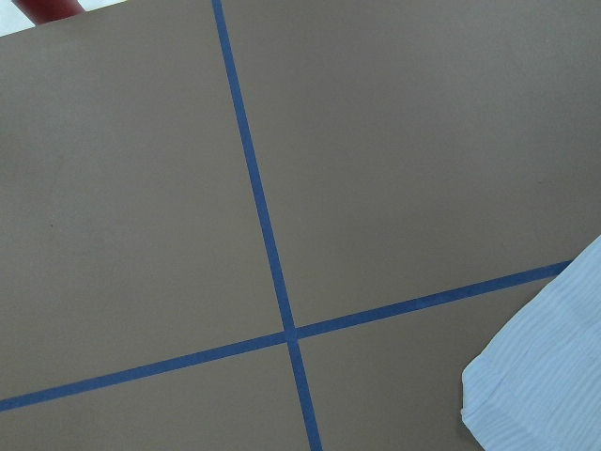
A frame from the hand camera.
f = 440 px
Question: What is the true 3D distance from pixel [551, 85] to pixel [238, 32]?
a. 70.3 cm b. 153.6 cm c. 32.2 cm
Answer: c.

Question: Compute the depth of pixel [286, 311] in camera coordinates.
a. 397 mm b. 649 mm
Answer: a.

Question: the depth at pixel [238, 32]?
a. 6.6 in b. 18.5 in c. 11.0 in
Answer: b.

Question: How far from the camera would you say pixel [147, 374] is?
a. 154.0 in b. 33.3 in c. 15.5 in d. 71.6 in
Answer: c.

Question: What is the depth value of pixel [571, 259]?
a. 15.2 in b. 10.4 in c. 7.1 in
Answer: a.

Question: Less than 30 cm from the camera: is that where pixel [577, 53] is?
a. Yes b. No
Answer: b.

